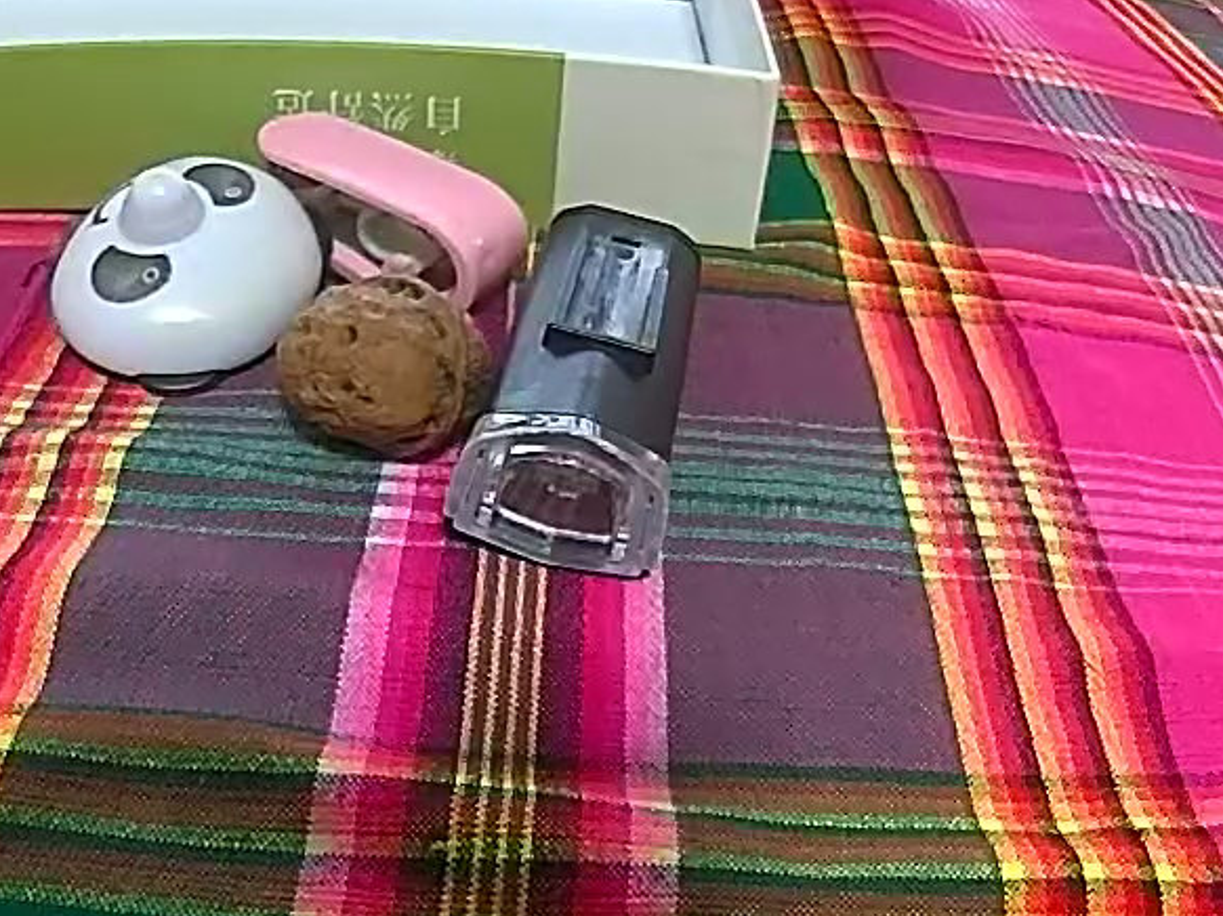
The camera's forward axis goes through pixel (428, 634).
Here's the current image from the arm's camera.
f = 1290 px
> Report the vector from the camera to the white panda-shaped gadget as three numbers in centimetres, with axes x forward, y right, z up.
[19.1, -3.7, 5.6]
